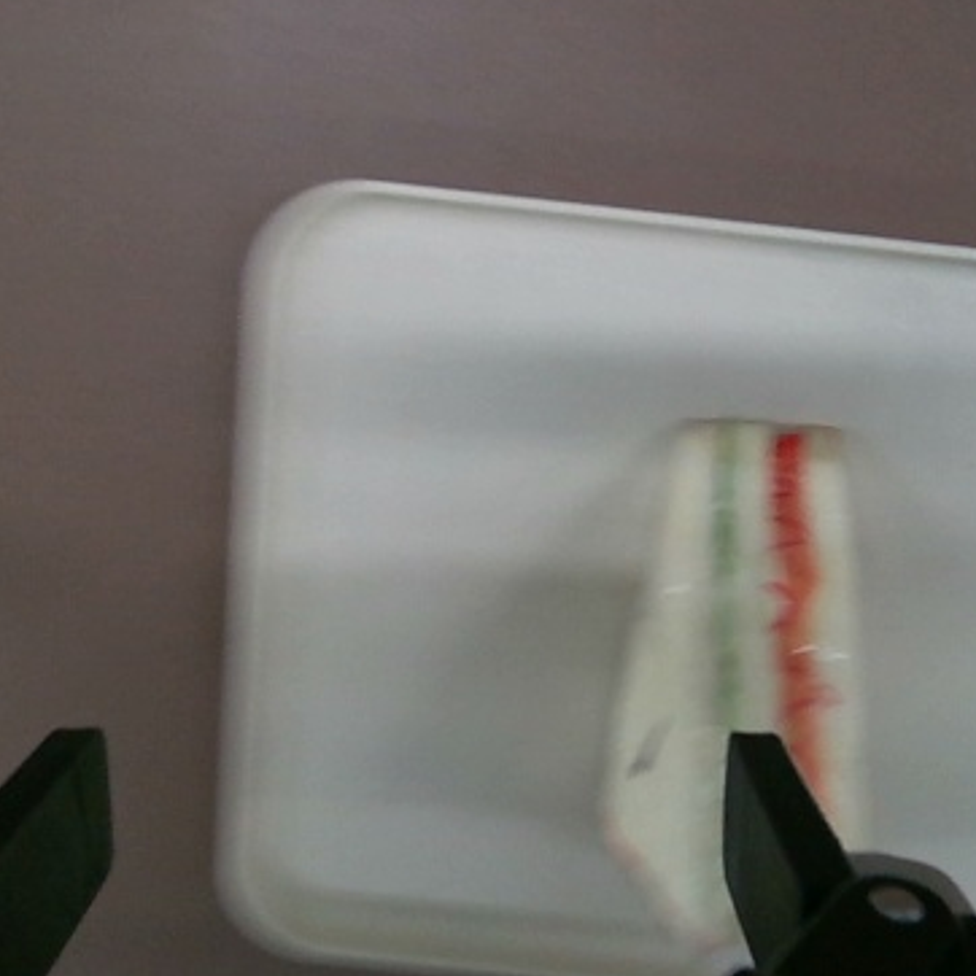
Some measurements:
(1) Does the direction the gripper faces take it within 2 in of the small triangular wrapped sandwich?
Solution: no
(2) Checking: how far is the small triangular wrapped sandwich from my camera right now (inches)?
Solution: 12.6 in
